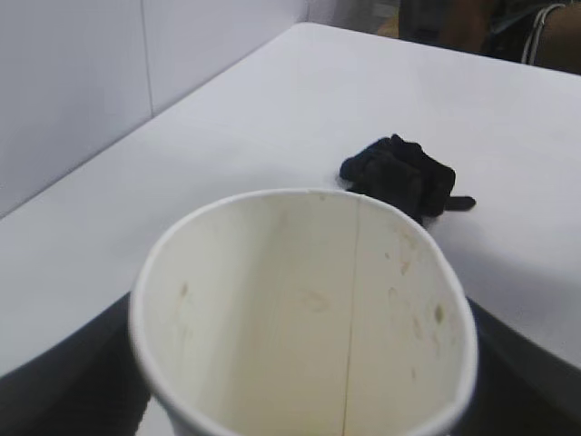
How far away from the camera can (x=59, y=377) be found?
3.01 inches

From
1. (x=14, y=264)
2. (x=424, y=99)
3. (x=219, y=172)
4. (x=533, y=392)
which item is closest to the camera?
(x=533, y=392)

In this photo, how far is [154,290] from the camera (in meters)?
0.10

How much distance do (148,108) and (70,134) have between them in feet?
0.28

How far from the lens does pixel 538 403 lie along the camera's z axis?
0.07 meters

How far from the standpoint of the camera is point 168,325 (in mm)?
109

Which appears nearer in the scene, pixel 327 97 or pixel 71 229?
pixel 71 229

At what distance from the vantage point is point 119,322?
96mm

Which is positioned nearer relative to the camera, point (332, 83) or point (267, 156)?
point (267, 156)

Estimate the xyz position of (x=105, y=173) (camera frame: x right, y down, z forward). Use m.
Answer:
(-0.158, -0.027, 0.389)

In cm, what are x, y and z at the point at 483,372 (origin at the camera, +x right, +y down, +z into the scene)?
(3.5, 3.2, 8.9)

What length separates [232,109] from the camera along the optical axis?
0.47 meters

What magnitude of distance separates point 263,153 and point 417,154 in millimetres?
137

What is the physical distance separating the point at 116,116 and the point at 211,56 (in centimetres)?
13.8

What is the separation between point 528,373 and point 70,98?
0.39 metres

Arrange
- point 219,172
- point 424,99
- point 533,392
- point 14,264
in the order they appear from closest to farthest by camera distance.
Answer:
point 533,392
point 14,264
point 219,172
point 424,99

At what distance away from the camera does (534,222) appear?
13.49 inches

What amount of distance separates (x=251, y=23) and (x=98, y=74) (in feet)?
0.72

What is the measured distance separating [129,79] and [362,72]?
0.25 meters

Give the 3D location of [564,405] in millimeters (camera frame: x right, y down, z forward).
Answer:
(38, 29, 68)

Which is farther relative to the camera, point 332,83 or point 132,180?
point 332,83

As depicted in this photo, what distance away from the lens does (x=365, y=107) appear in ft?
1.52

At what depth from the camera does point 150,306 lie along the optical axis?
101mm
